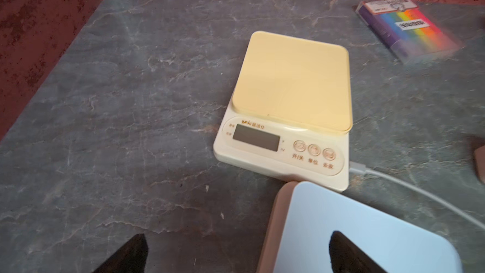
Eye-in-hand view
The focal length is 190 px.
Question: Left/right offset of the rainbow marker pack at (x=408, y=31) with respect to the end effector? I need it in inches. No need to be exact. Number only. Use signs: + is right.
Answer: 11

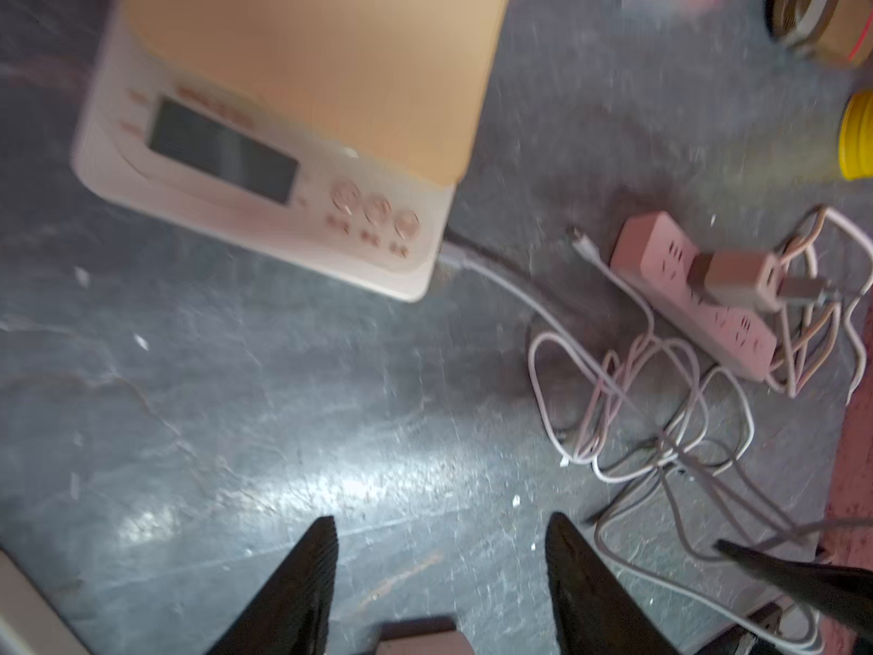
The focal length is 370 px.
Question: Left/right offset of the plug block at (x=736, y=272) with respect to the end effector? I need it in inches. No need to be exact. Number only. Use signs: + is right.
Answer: 8

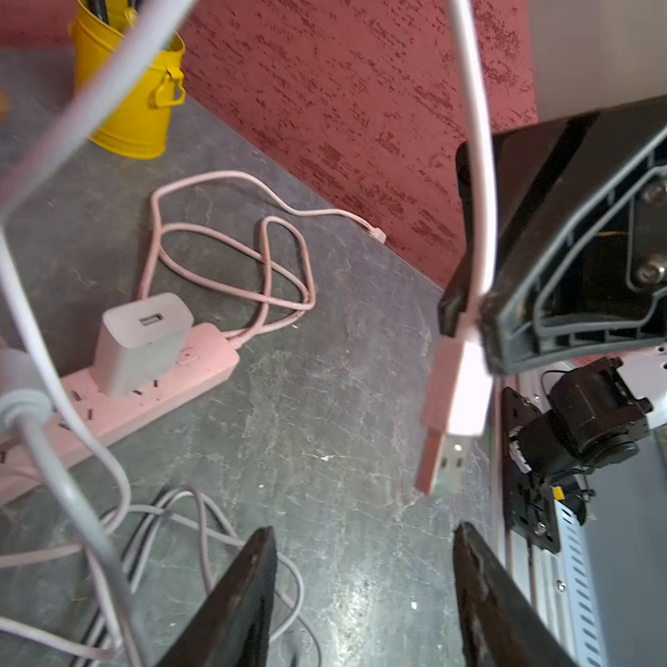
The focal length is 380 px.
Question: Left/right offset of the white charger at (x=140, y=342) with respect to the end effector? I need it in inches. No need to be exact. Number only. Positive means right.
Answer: -5

